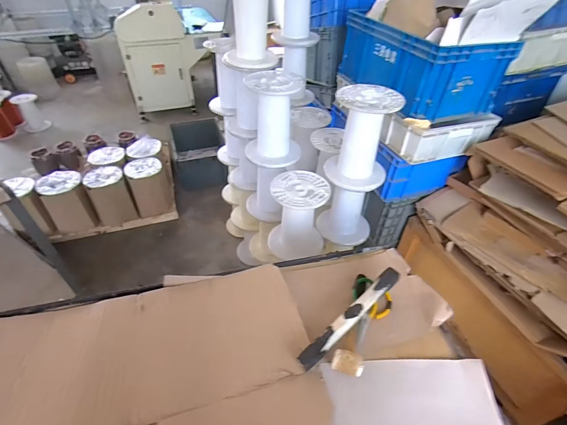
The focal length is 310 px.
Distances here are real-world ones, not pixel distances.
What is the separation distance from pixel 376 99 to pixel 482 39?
45.4 centimetres

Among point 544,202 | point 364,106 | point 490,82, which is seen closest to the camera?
point 364,106

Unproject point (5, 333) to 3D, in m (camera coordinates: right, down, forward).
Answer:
(-0.598, 0.261, 0.669)

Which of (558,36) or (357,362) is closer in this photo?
(357,362)

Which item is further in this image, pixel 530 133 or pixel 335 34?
pixel 335 34

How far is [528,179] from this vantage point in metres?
1.025

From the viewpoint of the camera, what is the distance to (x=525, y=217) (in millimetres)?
1100

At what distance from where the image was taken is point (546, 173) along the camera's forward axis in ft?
3.318

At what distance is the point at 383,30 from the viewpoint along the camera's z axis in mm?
1210

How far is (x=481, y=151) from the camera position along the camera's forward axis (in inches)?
46.19

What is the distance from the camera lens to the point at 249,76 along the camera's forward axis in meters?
1.094

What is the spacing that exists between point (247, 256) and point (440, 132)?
1.223 m

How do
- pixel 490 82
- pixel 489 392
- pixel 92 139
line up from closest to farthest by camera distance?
pixel 489 392 < pixel 490 82 < pixel 92 139

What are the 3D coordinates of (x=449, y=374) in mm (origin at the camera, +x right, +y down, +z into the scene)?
(343, 336, 640)

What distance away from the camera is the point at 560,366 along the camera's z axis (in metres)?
1.018

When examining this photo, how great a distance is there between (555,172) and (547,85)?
64.7 centimetres

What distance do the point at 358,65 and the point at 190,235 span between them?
152.0cm

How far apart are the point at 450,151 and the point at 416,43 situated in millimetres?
435

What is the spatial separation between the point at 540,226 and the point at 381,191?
568 mm

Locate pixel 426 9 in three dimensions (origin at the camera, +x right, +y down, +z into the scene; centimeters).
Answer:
(47.8, -67.5, 103.6)

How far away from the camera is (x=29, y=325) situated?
0.692m

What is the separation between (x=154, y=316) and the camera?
73.8 cm

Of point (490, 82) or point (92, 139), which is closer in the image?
point (490, 82)
